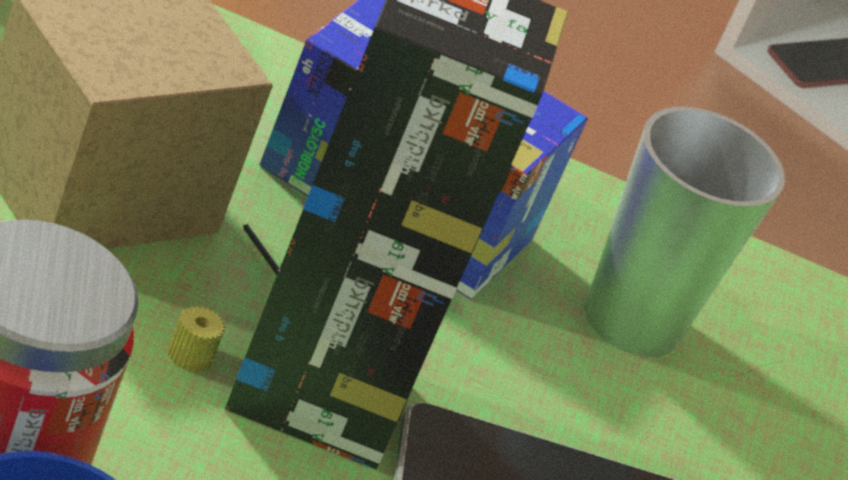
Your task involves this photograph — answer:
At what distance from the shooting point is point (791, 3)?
3455 millimetres

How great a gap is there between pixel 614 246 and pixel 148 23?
246 millimetres

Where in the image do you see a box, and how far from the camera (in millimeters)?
[394,217], 1230 millimeters

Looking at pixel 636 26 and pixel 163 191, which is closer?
pixel 163 191

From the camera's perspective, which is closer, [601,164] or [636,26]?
[601,164]

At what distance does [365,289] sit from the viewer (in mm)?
1254

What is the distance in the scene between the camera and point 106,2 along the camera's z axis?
53.18 inches

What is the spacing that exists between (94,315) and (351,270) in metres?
0.165

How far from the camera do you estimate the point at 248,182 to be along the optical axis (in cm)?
143.7

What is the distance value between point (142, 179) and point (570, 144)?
21.5 cm

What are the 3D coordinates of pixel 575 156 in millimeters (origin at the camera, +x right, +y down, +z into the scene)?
(161, -89, 3158)

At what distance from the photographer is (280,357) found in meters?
1.284

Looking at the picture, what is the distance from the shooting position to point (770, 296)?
150.6 centimetres

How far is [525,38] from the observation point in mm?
1208

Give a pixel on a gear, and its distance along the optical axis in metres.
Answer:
(196, 339), 1.309 metres

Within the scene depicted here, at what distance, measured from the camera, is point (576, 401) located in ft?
4.567

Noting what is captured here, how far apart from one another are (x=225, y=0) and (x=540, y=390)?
1.827 metres

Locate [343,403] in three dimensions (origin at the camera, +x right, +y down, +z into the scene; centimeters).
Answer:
(-3.5, 7.1, 129.2)

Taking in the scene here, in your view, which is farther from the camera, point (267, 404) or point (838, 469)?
point (838, 469)
